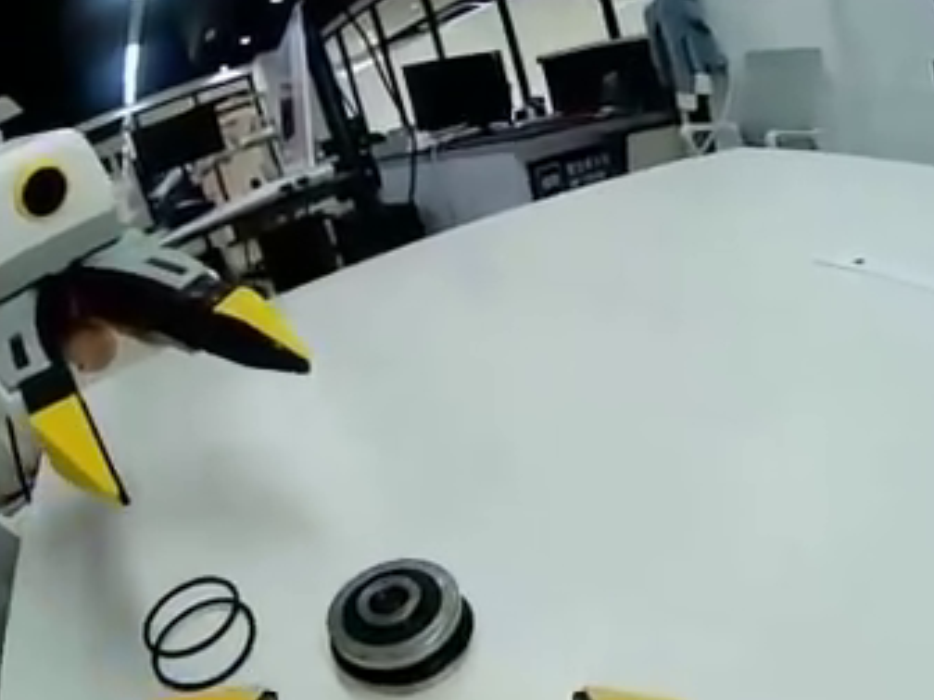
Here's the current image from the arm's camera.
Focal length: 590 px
**Question:** What distance is the wheel from the camera at? Reply in plain English.
**Answer:** That's 0.162m.

**Question:** Ignore everything else; how wide is the wheel? Reply in plain English.
**Answer:** Somewhere near 0.042m.

